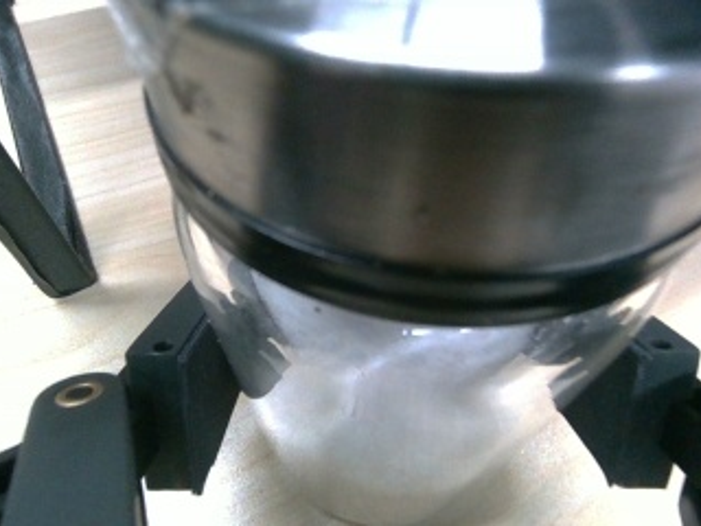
The point at column 691, row 439 is at a depth of 0.069 m.
The point at column 691, row 439 and the point at column 555, row 487 sit about 0.044 m from each other.
Looking through the camera, the point at column 502, row 494 is about 0.099 m away.
